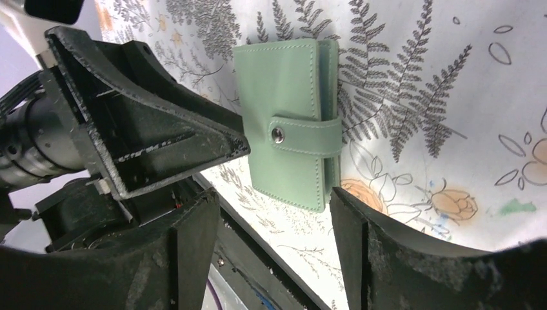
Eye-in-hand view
how far the green cover located at (288, 69) from gripper fingers
A rough figure will do. Answer: 7 cm
